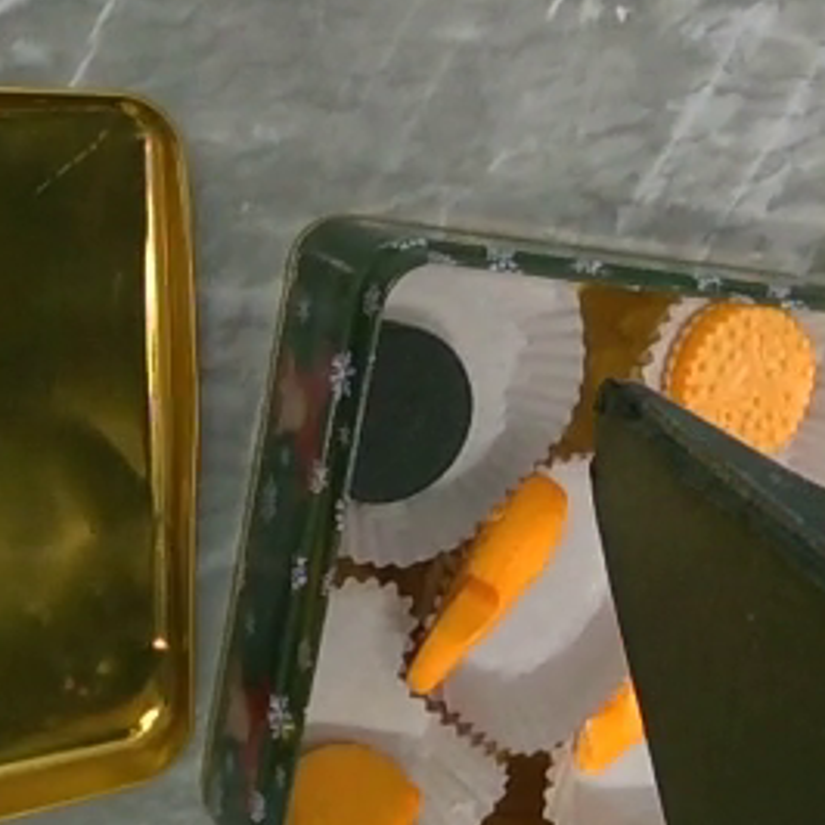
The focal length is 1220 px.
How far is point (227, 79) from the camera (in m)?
0.294
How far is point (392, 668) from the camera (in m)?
0.307
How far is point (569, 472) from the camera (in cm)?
31.8
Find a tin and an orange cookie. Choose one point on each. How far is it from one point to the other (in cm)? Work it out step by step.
Tin: at (265, 590), depth ~ 29.6 cm
Orange cookie: at (491, 575), depth ~ 30.2 cm
Difference in the image plane ~ 5.6 cm
Depth difference = 30.2 - 29.6 = 0.6 cm
Total distance = sqrt(difference in the image plane**2 + depth difference**2) = sqrt(5.6**2 + 0.6**2) = 5.6 cm
